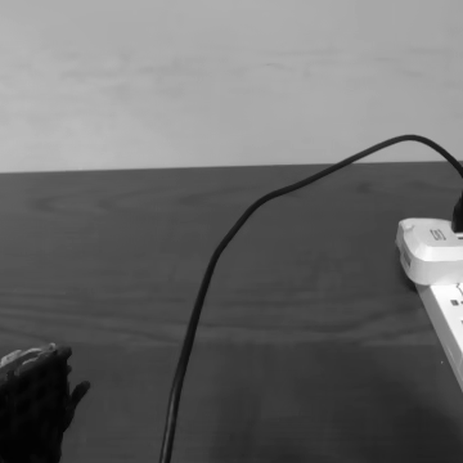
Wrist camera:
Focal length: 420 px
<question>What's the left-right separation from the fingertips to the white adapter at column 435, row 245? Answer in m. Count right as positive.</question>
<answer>0.13</answer>
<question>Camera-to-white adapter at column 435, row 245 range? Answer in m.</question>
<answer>0.32</answer>
